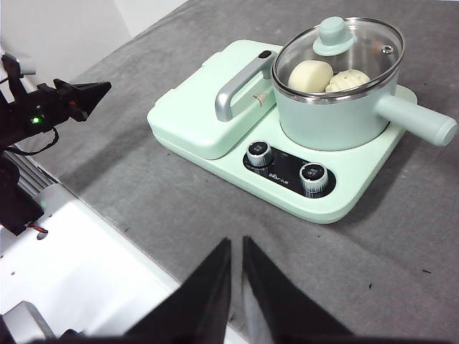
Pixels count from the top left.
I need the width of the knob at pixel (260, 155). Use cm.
3 cm.
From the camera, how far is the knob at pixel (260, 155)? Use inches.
17 in.
